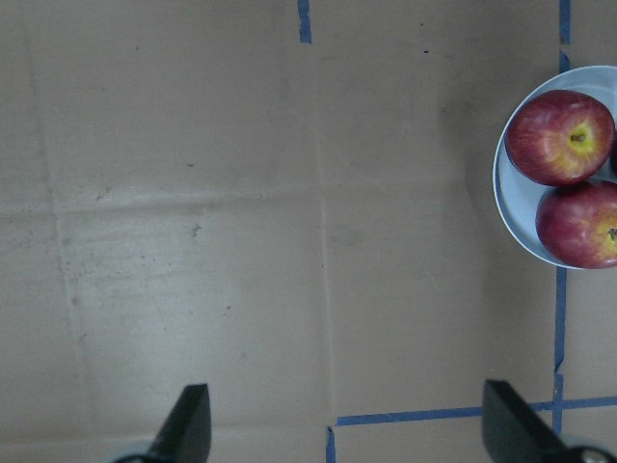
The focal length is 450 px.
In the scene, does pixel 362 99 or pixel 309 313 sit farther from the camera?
pixel 309 313

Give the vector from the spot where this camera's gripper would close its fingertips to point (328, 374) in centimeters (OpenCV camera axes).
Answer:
(0.6, 8.5, 29.1)

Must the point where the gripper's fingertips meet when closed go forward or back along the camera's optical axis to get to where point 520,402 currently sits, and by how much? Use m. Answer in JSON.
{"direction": "back", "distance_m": 0.033}

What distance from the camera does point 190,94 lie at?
404 mm

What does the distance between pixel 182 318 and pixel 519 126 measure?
1.148 ft

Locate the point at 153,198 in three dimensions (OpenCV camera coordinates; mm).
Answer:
(-146, -33, 418)

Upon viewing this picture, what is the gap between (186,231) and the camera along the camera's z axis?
424 mm

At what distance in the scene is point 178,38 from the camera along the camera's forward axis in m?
0.396

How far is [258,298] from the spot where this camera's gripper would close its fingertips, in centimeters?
28.3

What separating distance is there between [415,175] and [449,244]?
76mm

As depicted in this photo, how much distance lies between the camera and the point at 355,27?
15.64 inches

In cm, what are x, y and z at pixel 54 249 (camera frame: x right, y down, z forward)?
(-24.2, 1.5, 42.4)

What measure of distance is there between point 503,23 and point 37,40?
41.5 cm

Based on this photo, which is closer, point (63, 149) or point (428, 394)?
point (63, 149)

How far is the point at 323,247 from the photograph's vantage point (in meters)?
0.430

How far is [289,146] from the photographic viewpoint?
41.3 cm

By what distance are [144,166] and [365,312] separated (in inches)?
9.94

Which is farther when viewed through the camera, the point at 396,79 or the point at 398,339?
the point at 398,339

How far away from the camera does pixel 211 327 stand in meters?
0.441

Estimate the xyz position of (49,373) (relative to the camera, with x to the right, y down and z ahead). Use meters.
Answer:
(-0.259, 0.140, 0.444)

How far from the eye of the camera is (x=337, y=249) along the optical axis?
430 mm

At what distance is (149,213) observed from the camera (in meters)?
0.421

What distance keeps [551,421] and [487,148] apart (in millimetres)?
293

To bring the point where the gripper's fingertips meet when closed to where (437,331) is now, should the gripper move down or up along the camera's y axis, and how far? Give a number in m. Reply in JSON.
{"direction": "down", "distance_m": 0.040}

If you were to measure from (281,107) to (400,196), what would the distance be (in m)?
0.137
